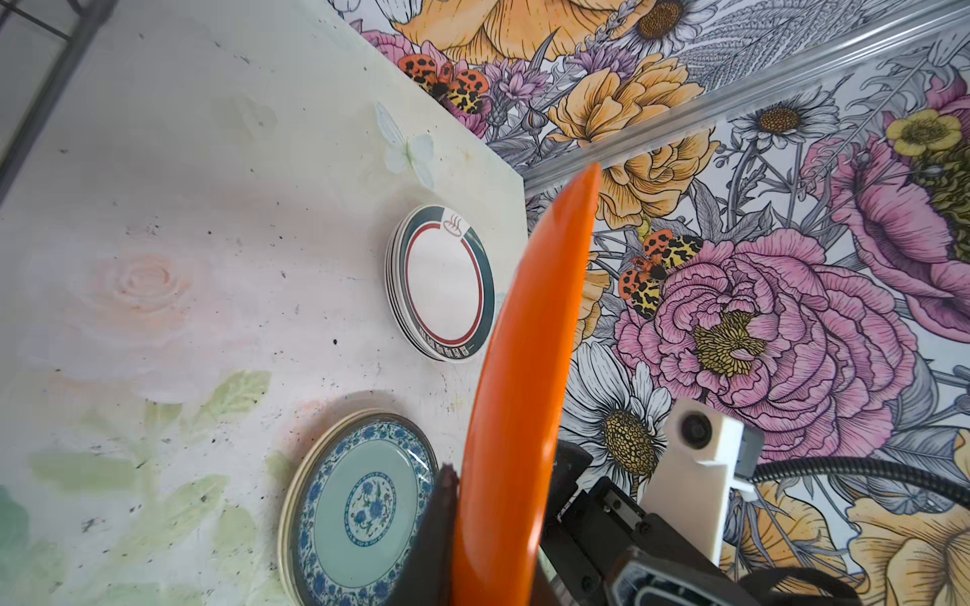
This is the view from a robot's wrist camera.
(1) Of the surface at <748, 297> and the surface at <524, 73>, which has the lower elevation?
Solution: surface at <524, 73>
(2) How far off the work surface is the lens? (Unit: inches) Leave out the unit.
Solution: 11.7
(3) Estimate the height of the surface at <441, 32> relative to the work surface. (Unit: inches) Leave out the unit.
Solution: 2.7
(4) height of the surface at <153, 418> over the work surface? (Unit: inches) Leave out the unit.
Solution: 0.0
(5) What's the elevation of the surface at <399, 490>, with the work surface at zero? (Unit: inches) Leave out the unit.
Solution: 0.7
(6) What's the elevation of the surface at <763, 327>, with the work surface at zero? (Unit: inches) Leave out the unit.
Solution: 13.6
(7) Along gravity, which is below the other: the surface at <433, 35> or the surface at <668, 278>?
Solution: surface at <433, 35>
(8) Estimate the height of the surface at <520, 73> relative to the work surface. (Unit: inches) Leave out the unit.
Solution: 4.5
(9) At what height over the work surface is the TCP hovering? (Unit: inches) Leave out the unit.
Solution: 9.2
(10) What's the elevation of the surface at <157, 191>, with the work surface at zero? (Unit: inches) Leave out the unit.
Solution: 0.0
